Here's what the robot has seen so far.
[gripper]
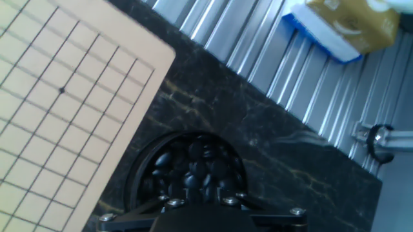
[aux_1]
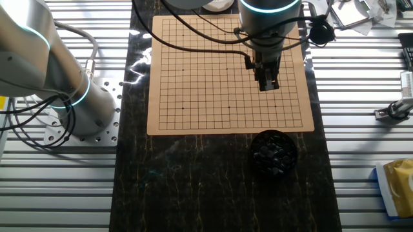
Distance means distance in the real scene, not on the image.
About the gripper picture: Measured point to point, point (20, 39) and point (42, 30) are 0.021 m apart.
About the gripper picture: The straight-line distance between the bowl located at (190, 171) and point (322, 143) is 0.253 m.
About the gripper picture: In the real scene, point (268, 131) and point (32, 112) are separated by 0.284 m, point to point.
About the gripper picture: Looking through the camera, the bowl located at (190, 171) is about 0.305 m away.
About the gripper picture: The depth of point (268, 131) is 0.408 m.
